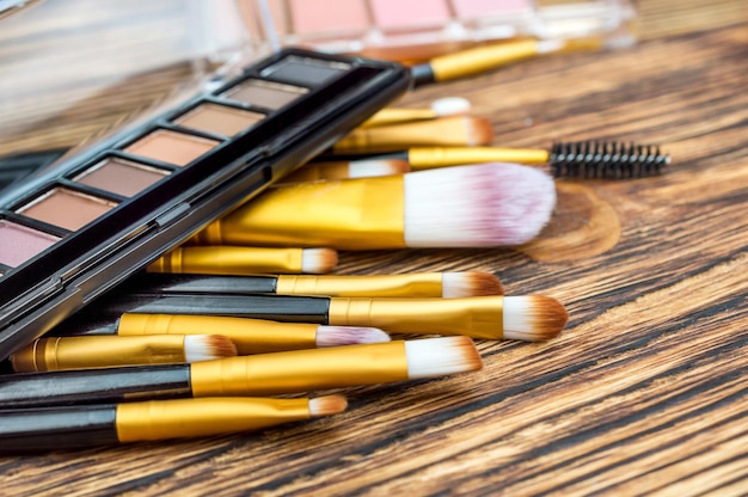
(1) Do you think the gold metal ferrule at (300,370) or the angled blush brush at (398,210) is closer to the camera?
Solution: gold metal ferrule
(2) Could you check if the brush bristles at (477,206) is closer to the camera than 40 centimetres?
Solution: Yes.
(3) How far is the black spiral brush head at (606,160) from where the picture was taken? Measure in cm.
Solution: 29.8
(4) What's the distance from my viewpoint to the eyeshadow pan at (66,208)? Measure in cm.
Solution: 26.7
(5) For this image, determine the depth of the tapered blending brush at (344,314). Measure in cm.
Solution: 25.1
